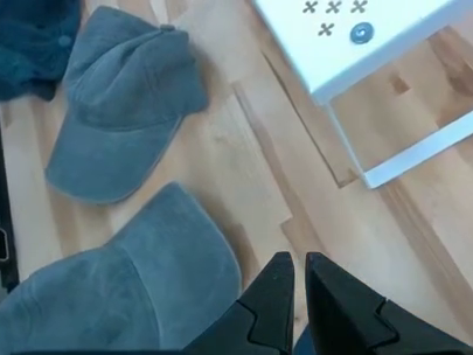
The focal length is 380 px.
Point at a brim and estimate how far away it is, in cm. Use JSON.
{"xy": [102, 161], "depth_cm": 38.4}
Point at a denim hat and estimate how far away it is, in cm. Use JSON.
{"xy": [11, 57], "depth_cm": 49.1}
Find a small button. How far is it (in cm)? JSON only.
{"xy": [361, 34], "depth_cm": 15.1}
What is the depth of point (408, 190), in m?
0.285
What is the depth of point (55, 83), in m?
0.494
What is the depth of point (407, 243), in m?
0.276
